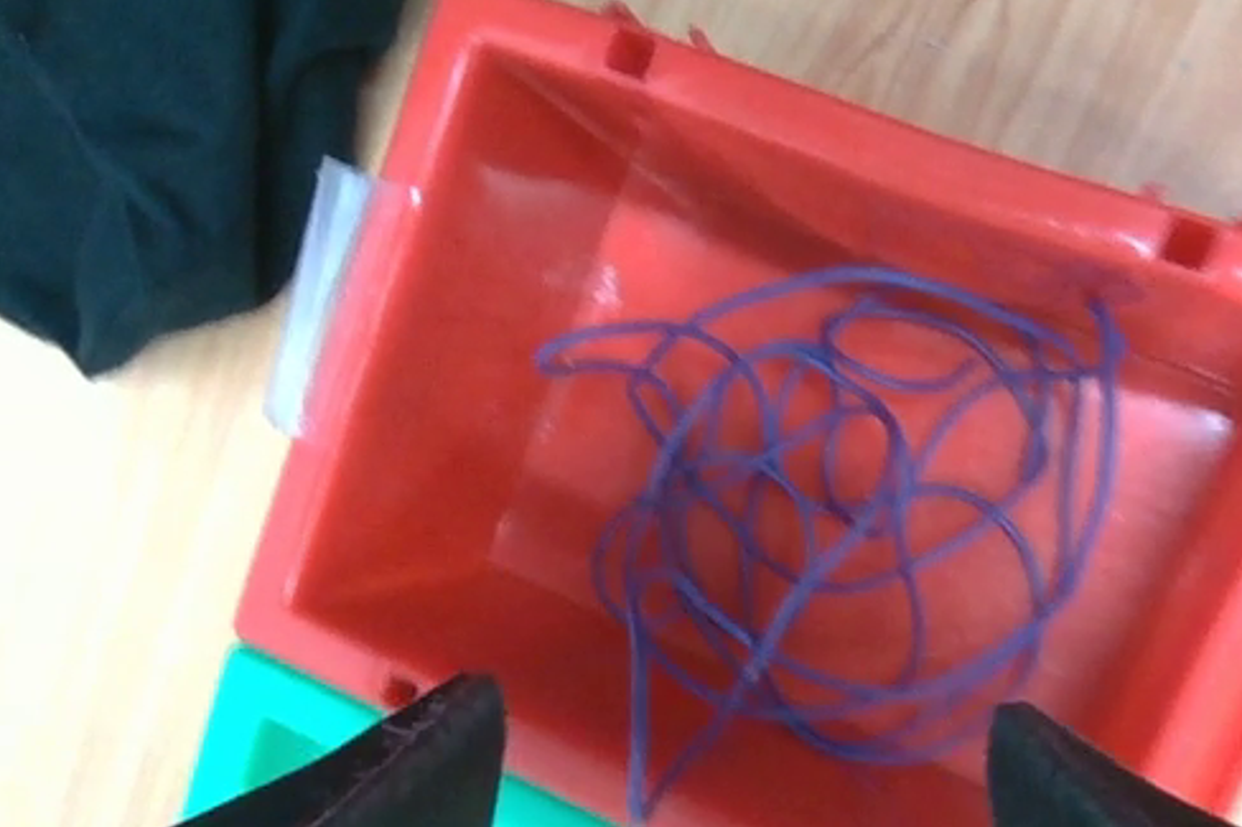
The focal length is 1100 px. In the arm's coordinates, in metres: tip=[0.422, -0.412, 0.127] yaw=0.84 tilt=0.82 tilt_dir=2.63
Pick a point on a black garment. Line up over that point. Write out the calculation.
Black garment: at (169, 80)
Going straight down, the gripper lands at: (854, 625)
Offset right in the picture ≈ -0.125 m
Offset up in the picture ≈ 0.107 m
Picture right, in the arm's axes = (cos(yaw), sin(yaw)) = (cos(0.84), sin(0.84)) = (0.667, 0.745)
Picture up, in the arm's axes = (-sin(yaw), cos(yaw)) = (-0.745, 0.667)
Move = offset right · picture right + offset up · picture up = -0.125 · (0.667, 0.745) + 0.107 · (-0.745, 0.667) = (-0.163, -0.022) m
Target = tip + move = (0.422, -0.412) + (-0.163, -0.022) = (0.259, -0.434) m
Length of the move = √((-0.163)² + (-0.022)²) = 0.164 m
Lined up already (within 0.02 m)? 0.164 ≥ 0.02, so no
